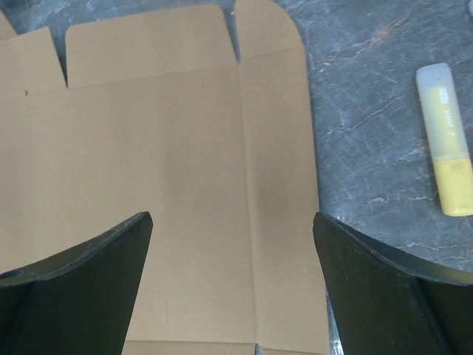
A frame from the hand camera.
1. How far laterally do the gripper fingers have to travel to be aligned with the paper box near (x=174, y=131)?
Left by 5.5 centimetres
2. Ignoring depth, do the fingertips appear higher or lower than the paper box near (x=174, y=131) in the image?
Lower
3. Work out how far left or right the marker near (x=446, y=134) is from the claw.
Right by 16.5 centimetres
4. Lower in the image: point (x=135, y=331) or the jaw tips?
Point (x=135, y=331)
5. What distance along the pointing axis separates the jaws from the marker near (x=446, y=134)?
8.6 centimetres
